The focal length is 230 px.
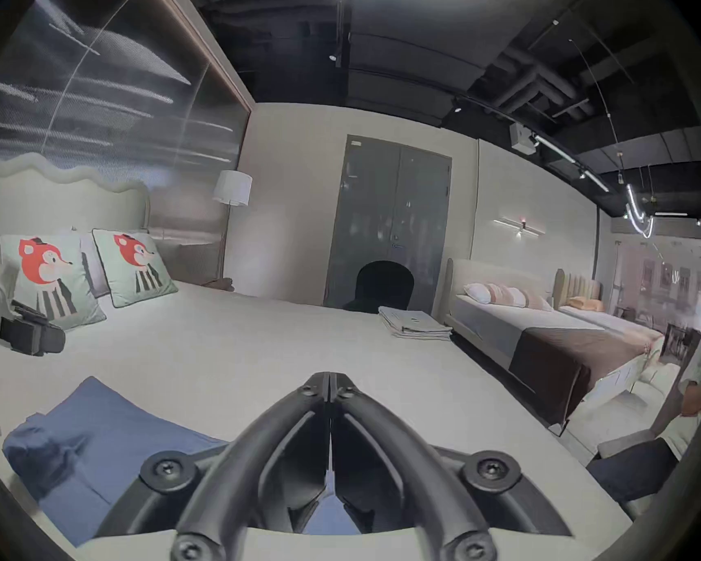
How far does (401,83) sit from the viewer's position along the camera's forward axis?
1.923 m

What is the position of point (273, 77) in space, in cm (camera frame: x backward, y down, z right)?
(-243.5, -301.6, -109.4)

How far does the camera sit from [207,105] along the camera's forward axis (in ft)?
5.115

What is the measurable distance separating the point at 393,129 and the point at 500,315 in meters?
2.563

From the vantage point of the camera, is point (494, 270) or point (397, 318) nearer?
point (397, 318)

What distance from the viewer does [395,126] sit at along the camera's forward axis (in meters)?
2.625

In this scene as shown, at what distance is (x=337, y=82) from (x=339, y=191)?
1720 millimetres

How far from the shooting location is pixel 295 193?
8.776 feet

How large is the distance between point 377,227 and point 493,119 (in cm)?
277.5

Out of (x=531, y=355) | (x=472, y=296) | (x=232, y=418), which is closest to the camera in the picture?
(x=232, y=418)

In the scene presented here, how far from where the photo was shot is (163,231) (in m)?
1.477

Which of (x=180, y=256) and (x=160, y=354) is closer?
(x=160, y=354)

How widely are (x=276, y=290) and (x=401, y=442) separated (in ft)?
9.577

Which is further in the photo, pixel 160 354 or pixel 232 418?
pixel 160 354

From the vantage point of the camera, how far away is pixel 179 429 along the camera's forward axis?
276 millimetres

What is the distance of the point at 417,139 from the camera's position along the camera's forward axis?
8.747ft

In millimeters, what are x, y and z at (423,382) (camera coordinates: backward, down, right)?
(-624, 300, 216)

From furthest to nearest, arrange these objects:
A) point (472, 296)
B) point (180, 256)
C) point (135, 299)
point (472, 296) → point (180, 256) → point (135, 299)

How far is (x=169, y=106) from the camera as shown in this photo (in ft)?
3.543

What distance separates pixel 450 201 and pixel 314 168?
183.0cm

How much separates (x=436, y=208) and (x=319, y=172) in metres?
1.572

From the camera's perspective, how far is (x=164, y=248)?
1.528m

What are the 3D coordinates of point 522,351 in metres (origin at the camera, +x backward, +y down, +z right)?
(-1.390, 0.532, 1.298)
